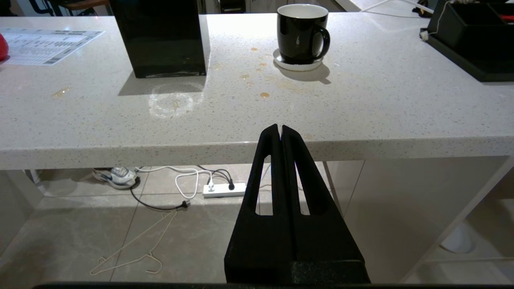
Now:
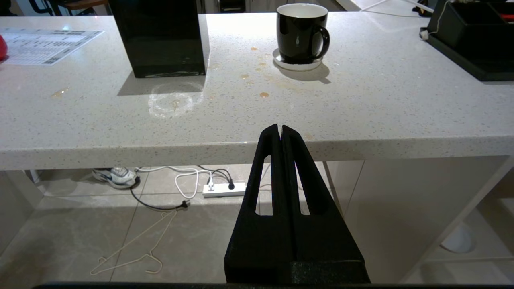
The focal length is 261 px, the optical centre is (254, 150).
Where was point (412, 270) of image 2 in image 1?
[412, 270]
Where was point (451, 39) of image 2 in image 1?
[451, 39]
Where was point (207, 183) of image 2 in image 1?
[207, 183]
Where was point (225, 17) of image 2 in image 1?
[225, 17]
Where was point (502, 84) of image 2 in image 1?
[502, 84]
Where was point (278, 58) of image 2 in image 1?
[279, 58]
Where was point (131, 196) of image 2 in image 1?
[131, 197]
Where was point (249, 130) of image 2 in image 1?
[249, 130]
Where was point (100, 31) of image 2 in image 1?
[100, 32]
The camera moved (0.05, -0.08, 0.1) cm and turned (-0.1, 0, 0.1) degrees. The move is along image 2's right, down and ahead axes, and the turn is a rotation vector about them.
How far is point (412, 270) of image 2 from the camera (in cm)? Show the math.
Same point in image 1: (412, 270)
Lens distortion: small
Without the rotation = (412, 270) rotated by (0.1, 0, -0.1) degrees = (412, 269)
Disparity in y = 269 - 270 = -1 px, too small to triangulate
Depth ≈ 64.8 cm
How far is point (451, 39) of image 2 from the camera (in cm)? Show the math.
Same point in image 1: (451, 39)
Lens distortion: too large to triangulate
Depth ≈ 53.3 cm
